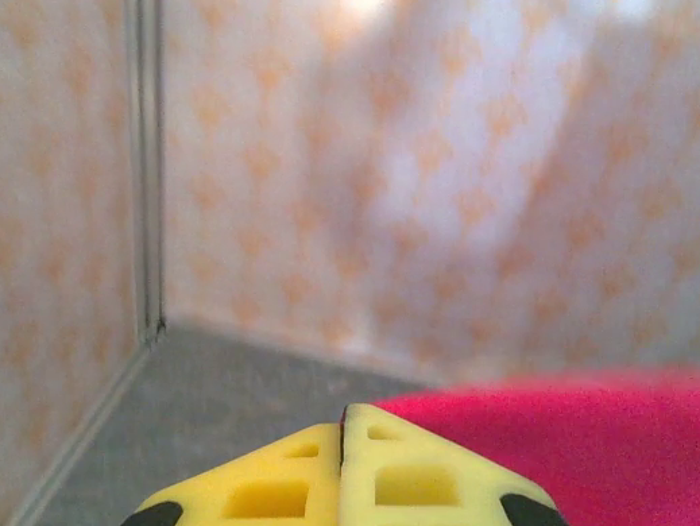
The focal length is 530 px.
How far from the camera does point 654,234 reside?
0.673m

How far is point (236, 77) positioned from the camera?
632mm

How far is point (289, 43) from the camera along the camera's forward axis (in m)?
0.604

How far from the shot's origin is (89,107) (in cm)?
54.7

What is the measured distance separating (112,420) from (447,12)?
2.043 feet

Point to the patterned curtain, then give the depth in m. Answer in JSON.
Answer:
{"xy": [451, 186], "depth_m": 0.674}

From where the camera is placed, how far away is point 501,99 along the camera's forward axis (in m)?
0.609

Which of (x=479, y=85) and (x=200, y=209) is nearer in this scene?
(x=479, y=85)

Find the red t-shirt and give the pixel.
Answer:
(613, 471)

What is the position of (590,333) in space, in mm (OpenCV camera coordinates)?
(340, 100, 763)

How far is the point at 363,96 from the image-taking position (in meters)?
0.627

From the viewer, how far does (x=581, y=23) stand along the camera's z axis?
1.826ft

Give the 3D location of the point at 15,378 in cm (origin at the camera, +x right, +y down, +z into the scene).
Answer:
(-34.1, 11.8, 53.3)

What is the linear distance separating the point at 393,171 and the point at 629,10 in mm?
307

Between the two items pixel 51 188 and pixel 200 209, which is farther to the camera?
pixel 200 209

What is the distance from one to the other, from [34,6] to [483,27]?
0.438m

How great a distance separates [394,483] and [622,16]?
623 mm

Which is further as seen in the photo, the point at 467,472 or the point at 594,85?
the point at 594,85

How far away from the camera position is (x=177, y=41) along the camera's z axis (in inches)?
24.26
